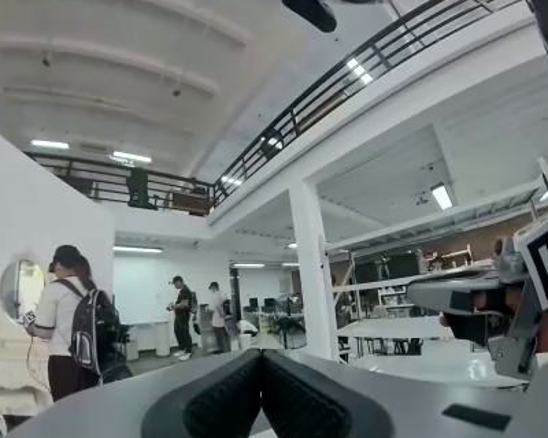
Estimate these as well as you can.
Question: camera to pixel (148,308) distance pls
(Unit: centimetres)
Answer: 370.7 cm

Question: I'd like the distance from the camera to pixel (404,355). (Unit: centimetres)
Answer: 173.0 cm

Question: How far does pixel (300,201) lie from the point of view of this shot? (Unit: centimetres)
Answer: 227.6 cm

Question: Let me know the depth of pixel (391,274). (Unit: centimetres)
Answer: 163.3 cm

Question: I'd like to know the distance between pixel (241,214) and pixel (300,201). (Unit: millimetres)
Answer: 1202 mm

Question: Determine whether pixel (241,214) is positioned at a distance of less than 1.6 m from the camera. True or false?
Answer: False

